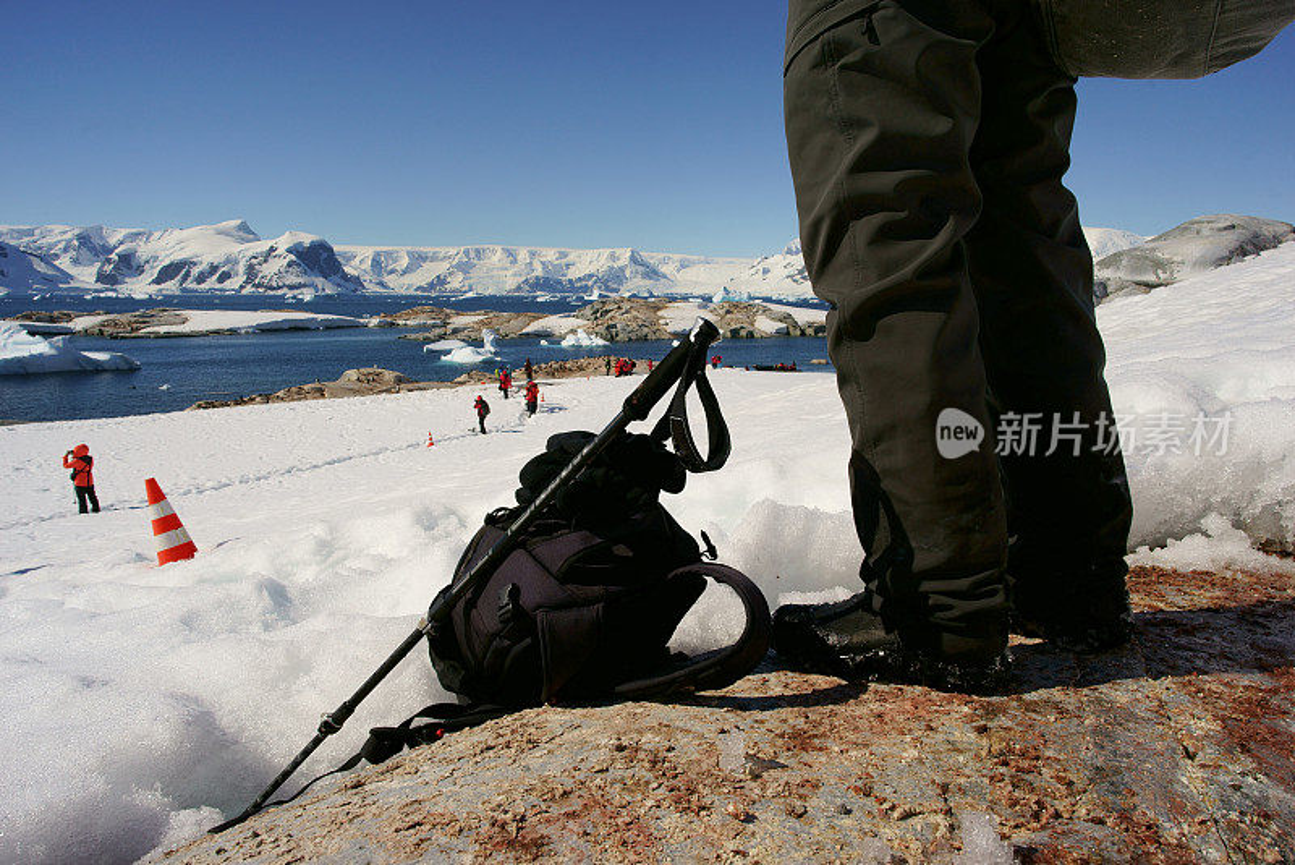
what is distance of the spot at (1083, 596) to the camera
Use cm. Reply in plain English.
By my estimate, the spot at (1083, 596) is 98.1 centimeters from the camera.
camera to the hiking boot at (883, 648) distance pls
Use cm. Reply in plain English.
In this image, the depth of the hiking boot at (883, 648) is roughly 93.6 centimeters.
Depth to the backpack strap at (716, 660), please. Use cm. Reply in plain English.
Seen from the camera, the backpack strap at (716, 660) lies at a depth of 92.2 centimeters.
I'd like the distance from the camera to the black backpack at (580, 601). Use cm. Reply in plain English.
The z-distance from the camera to the black backpack at (580, 601) is 97.5 centimeters.
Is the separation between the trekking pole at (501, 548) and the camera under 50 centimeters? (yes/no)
No
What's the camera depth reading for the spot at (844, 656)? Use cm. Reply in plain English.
Along the camera's viewing axis, the spot at (844, 656) is 96.3 centimeters out.
